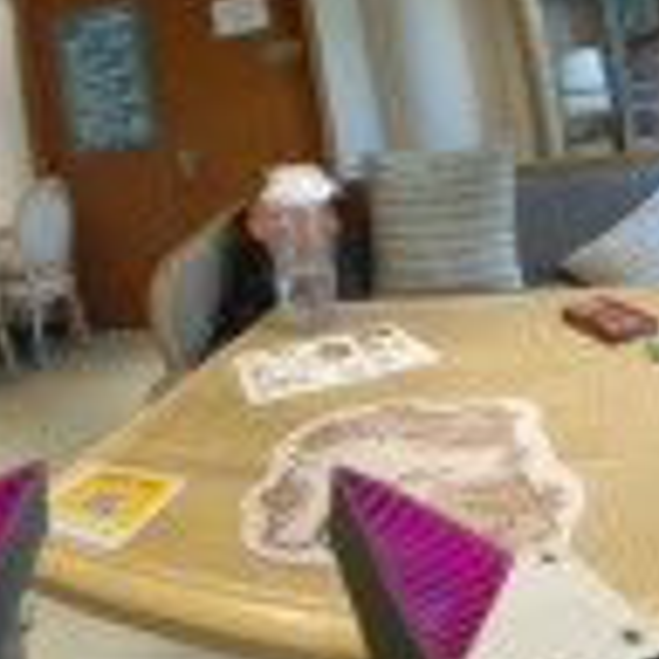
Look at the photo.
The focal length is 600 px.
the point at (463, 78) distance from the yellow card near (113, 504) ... 2.71 metres.
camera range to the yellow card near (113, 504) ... 0.44 metres.
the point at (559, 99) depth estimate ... 2.34 metres.
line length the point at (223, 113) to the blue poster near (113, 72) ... 0.73 metres.
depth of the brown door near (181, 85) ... 3.07 metres.
